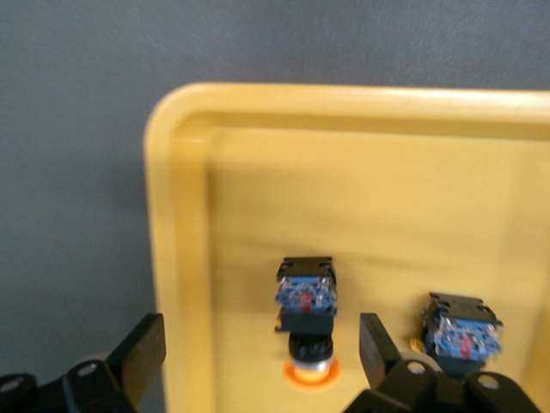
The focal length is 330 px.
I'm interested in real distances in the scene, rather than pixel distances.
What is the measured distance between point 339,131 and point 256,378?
19.5cm

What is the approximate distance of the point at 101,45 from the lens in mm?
213

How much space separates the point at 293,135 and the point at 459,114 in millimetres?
89

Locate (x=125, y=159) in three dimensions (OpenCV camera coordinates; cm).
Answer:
(-10.6, -3.4, 23.2)

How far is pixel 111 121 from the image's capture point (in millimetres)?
226

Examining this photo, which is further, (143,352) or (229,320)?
(229,320)

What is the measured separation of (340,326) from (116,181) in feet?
0.624

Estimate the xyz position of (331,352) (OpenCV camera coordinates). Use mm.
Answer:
(34, 92, 212)

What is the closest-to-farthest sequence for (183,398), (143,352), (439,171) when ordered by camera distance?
(143,352) → (439,171) → (183,398)

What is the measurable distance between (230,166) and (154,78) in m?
0.075

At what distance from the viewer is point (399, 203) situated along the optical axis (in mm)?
203

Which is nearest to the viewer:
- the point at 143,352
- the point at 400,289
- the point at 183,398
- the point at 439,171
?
the point at 143,352

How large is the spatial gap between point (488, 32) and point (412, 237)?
120mm

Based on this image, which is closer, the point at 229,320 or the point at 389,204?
the point at 389,204

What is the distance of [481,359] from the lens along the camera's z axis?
18.7 centimetres

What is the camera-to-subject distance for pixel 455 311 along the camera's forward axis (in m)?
0.192

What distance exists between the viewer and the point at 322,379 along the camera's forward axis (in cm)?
21.4

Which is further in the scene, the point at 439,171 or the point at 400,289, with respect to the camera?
the point at 400,289

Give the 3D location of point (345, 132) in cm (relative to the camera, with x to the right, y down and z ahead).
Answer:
(4.0, -4.5, 19.6)

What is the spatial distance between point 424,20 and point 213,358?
0.266 meters

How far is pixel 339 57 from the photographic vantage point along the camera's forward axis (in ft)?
0.629

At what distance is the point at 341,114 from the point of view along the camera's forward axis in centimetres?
16.7

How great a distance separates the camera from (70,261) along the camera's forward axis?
26.2cm
